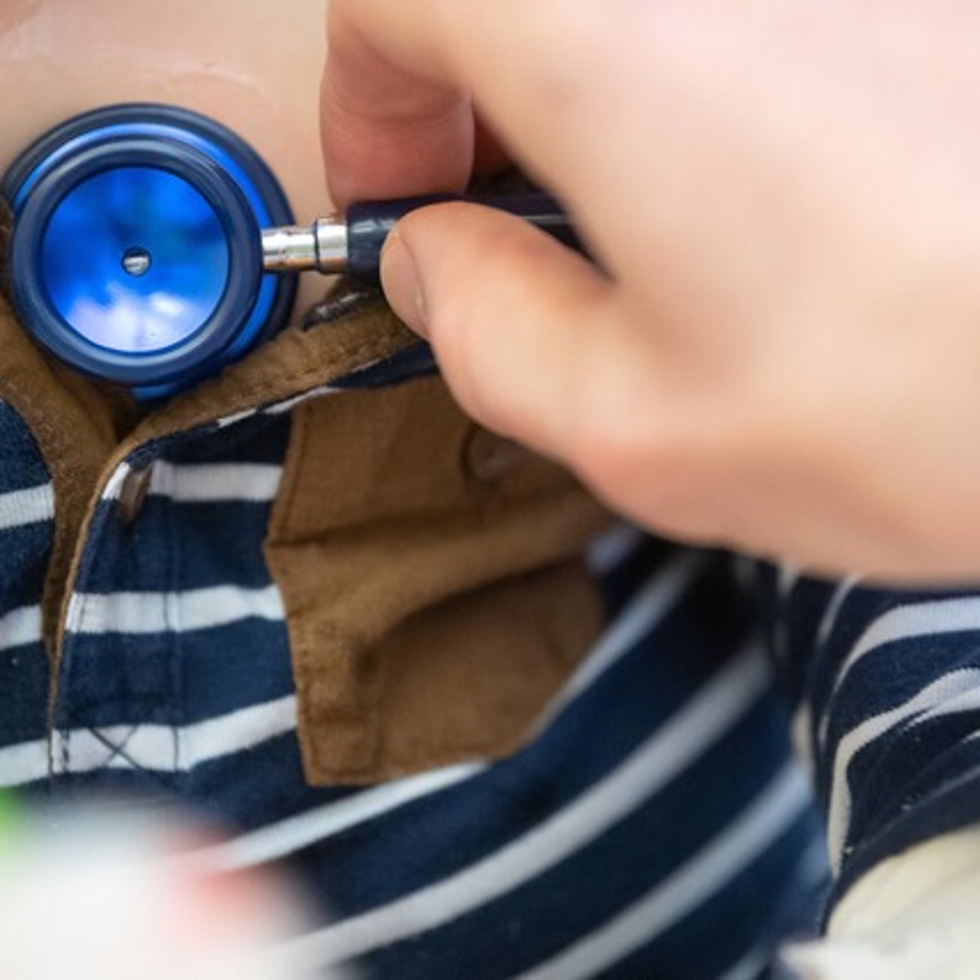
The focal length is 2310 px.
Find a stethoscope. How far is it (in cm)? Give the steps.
Pixel: (178, 242)
Endpoints: (12, 247), (573, 238)
Apparent span = √((573 − 12)² + (247 − 238)²) = 561 px
Real span ≈ 9.0 cm
Distance from the camera = focal length × real span ÷ apparent span = 2310 × 9.0 ÷ 561 = 37.1 cm
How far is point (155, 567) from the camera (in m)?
0.380
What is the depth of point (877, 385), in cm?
25.9
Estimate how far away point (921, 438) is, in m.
0.259
